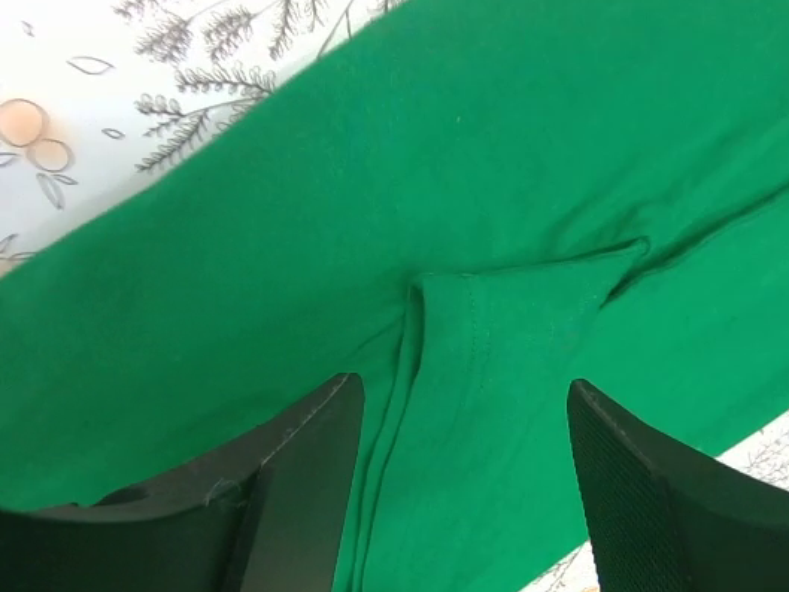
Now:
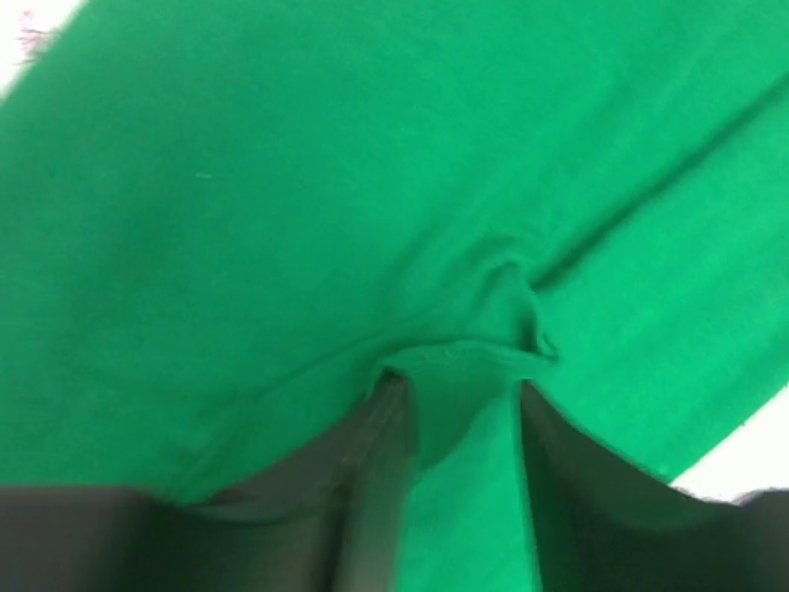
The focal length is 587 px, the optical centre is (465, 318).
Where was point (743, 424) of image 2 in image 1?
[761, 431]
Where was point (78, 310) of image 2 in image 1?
[342, 193]
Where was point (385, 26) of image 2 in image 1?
[601, 48]
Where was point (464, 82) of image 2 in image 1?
[638, 100]
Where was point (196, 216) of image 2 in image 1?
[442, 146]
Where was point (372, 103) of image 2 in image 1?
[578, 98]
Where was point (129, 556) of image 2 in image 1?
on the gripper
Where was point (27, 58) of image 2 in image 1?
[378, 10]
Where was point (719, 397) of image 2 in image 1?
[750, 399]
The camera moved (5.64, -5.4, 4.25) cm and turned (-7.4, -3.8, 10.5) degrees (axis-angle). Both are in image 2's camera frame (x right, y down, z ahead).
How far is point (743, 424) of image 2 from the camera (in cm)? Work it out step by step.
Match in image 1: (761, 431)
Lens distortion: small
With the camera's turn undone = (761, 431) rotated by (7.4, 3.8, -10.5) degrees = (817, 296)
Parallax in y = 296 − 424 = -128 px
Pixels from centre = 296 − 318 = -22 px
Depth = (focal length × move down − pixels from centre × move ahead) ÷ parallax = (587 × (-5.4) − (-22) × 4.25) ÷ (-128) = (-3169.8 − (-93.5)) ÷ (-128) = -3076.3 ÷ (-128) = 24.0 cm
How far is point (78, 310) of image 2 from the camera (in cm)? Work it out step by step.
Match in image 1: (342, 193)
Lens distortion: small
With the camera's turn undone = (342, 193) rotated by (7.4, 3.8, -10.5) degrees = (350, 136)
Parallax in x = 350 − 78 = 272 px
Pixels from centre = 350 − 465 = -115 px
Depth = (focal length × move right − pixels from centre × move ahead) ÷ parallax = (587 × 5.64 − (-115) × 4.25) ÷ 272 = (3310.68 − (-488.75)) ÷ 272 = 3799.43 ÷ 272 = 14.0 cm
